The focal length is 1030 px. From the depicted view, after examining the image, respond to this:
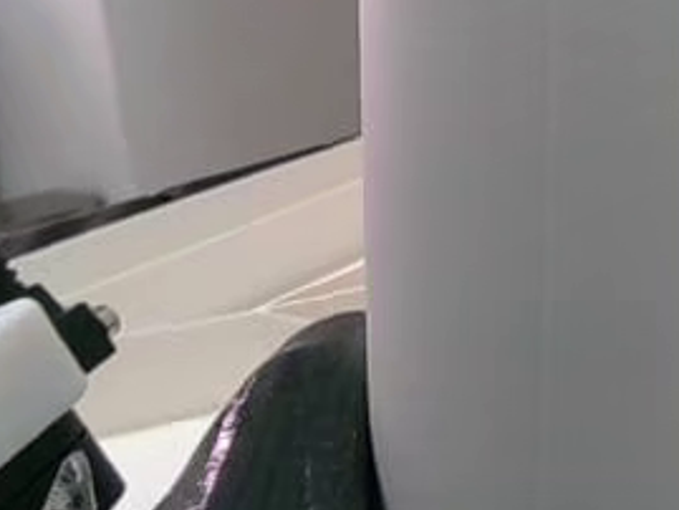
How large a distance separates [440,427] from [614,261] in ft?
0.05

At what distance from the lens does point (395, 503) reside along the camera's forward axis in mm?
66

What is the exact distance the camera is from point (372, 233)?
0.07 m

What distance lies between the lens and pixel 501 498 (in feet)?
0.20

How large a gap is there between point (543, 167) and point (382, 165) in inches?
0.49

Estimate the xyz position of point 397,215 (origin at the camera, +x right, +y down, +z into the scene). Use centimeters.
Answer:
(0.4, -0.2, 6.5)

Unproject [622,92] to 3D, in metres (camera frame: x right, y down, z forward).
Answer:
(0.016, -0.009, 0.055)

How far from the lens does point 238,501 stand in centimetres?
6.3

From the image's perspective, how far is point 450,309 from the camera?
0.201 ft

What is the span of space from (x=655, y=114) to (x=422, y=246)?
0.02 metres

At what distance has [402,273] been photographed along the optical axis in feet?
0.21

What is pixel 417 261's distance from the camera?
0.06 meters

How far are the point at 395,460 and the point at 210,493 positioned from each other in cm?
1.1

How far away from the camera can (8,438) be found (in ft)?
0.42

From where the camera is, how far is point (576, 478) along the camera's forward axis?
0.06 metres

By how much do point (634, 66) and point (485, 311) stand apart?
16 mm

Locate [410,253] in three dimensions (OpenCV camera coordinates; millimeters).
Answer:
(5, 0, 64)
